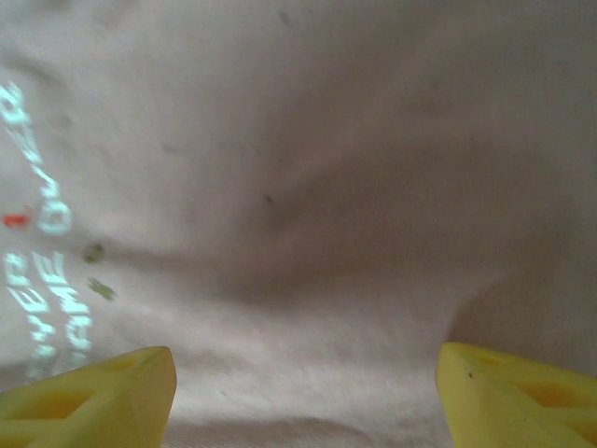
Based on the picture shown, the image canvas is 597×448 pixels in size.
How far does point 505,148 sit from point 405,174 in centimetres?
2.5

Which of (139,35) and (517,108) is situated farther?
(139,35)

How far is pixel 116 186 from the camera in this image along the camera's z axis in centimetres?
12.8

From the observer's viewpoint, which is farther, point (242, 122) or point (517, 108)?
point (242, 122)

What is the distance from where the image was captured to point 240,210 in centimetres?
11.4

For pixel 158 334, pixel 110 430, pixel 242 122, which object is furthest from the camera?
pixel 158 334

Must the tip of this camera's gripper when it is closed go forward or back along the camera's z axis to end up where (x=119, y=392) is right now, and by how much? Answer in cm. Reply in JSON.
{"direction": "back", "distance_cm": 2.5}

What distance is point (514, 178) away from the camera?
9.0 cm

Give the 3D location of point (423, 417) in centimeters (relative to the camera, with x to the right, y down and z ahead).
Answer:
(3.5, 5.6, 10.4)

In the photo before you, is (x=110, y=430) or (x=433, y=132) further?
(x=433, y=132)

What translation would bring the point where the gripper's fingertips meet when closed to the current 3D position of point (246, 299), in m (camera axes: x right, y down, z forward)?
(-0.019, -0.011, 0.024)

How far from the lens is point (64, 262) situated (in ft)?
0.462

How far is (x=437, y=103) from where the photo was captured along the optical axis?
0.093 metres

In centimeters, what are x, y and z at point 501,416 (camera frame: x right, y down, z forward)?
(3.7, 3.5, 6.6)

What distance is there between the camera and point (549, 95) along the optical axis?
85 millimetres

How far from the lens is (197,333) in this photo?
0.411 feet

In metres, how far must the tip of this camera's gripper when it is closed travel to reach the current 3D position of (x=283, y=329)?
0.023

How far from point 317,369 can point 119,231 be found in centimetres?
8.4

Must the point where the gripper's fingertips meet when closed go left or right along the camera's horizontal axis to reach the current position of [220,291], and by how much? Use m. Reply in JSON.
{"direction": "left", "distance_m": 0.028}

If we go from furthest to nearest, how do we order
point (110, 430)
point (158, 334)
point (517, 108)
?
1. point (158, 334)
2. point (517, 108)
3. point (110, 430)

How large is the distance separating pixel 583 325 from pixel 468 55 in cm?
7.2

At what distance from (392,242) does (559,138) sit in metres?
0.047

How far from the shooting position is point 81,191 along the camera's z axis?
134 mm

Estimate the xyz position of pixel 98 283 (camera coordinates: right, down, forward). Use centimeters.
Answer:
(-7.7, 2.3, 13.7)

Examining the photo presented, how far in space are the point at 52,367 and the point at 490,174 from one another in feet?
0.585

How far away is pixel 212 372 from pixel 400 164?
93mm

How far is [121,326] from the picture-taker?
13.6cm
